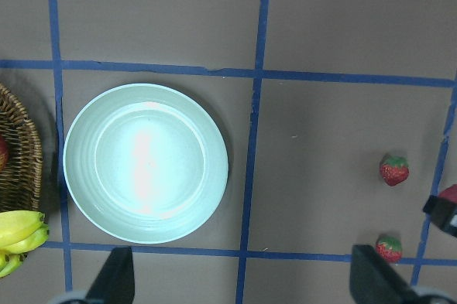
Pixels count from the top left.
To align with the gripper, the strawberry at pixel <393, 167> must be shifted in the image frame to the left.
Since the plate at pixel <146, 158> won't move, the strawberry at pixel <393, 167> must go to the left in the image to meet it.
